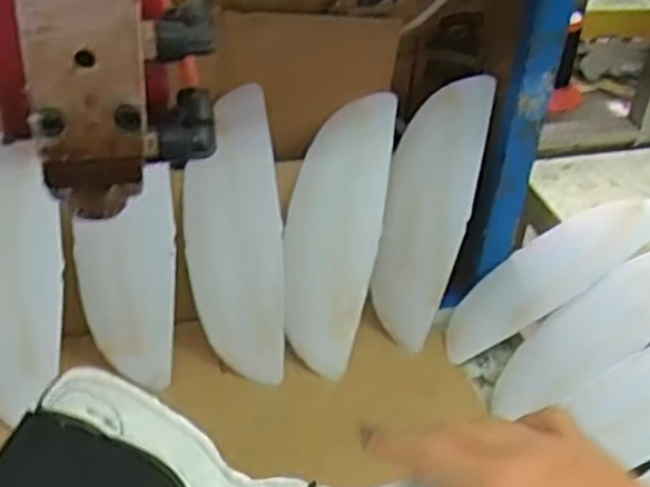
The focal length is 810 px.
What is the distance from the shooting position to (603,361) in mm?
586

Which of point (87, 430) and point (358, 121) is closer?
point (87, 430)

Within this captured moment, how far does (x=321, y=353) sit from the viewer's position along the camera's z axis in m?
0.628

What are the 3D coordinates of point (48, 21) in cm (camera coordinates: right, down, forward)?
(-8.0, -6.4, 23.6)

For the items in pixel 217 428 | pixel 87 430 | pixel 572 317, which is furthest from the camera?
pixel 572 317

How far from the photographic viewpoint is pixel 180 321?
0.620 meters

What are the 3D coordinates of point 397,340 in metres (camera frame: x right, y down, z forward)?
(0.060, 0.080, 0.658)

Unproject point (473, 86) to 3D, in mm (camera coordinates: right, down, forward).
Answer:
(116, -123, 627)

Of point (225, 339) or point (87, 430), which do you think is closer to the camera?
point (87, 430)

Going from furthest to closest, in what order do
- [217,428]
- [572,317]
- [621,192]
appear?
[621,192], [572,317], [217,428]

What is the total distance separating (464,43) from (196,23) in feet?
1.405

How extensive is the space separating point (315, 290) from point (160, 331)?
122 mm

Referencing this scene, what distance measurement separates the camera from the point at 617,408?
1.841 ft

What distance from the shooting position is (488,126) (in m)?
0.626

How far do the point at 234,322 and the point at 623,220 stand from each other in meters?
0.336

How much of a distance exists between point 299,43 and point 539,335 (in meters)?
0.371

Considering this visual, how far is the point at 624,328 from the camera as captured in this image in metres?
0.598

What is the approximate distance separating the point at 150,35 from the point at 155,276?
0.352 m

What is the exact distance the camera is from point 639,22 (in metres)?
0.925

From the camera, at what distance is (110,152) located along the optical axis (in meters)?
0.267

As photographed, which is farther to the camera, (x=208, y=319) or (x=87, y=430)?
(x=208, y=319)

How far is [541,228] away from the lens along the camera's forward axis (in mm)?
718

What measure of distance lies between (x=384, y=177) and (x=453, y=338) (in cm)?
14.7
